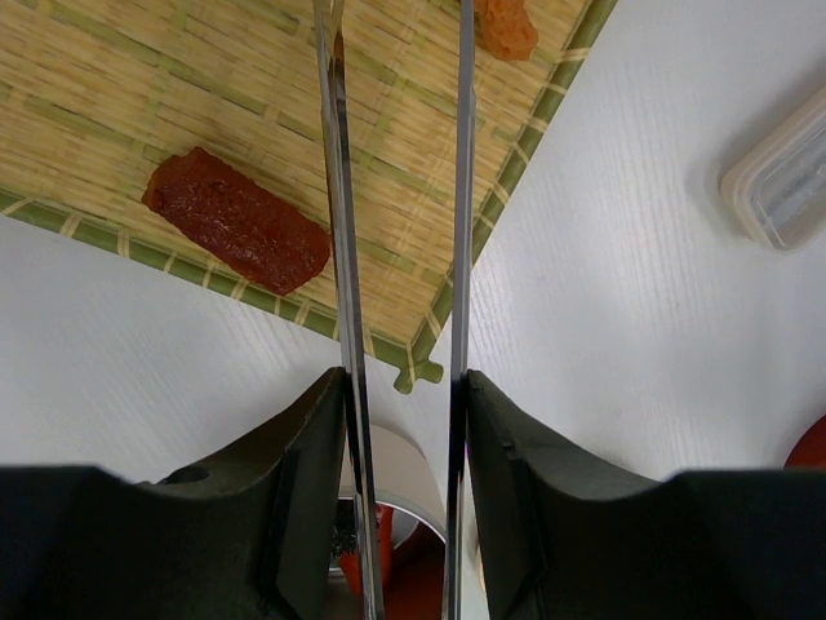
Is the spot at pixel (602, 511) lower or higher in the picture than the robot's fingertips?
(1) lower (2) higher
(1) lower
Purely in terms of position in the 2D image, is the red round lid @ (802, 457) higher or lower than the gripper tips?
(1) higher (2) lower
(2) lower
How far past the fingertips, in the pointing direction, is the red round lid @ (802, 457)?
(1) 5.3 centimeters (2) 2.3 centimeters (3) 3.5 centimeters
(1) 5.3 centimeters
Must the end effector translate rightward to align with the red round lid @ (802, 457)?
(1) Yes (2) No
(1) Yes
